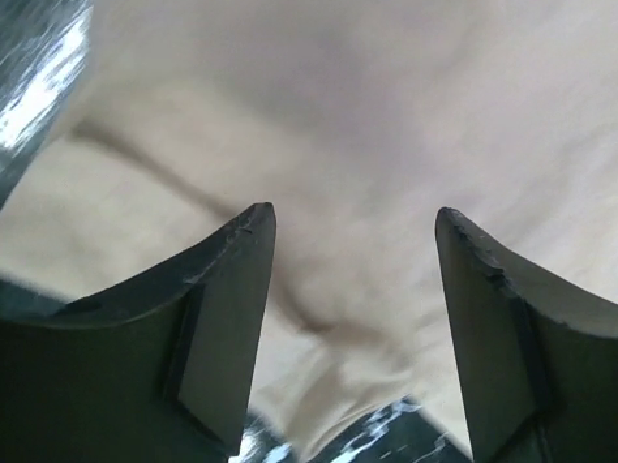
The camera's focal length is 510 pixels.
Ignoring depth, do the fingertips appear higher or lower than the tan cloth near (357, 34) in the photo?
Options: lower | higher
lower

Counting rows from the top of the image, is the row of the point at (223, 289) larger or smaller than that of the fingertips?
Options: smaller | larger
larger

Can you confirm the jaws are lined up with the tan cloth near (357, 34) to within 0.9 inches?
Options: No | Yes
Yes

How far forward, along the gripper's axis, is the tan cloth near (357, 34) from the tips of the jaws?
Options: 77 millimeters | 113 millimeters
77 millimeters

